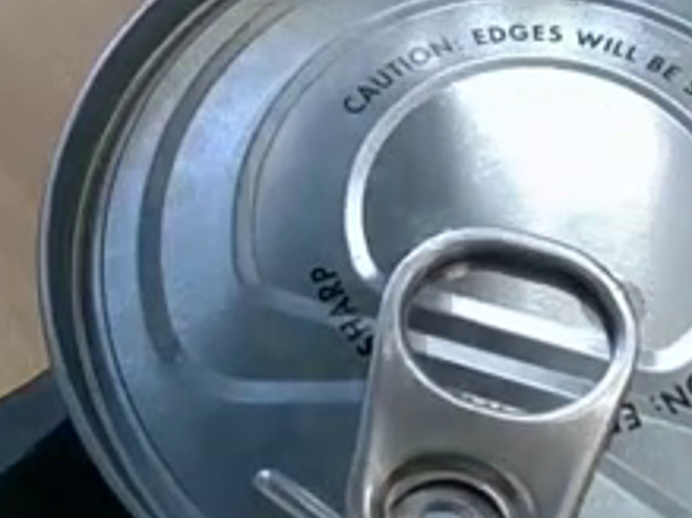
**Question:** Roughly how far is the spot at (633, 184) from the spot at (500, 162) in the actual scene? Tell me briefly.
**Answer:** Looks like 1.1 cm.

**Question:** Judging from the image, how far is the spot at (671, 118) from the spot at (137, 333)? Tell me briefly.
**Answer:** Around 4.9 cm, point to point.

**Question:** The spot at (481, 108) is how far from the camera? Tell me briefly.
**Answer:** Roughly 9.0 cm.

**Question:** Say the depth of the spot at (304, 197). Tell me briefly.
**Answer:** Its depth is about 8.9 cm.

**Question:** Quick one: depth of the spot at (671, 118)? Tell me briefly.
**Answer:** Depth: 8.8 cm.

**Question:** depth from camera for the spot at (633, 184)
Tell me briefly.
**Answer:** 8.5 cm or so.

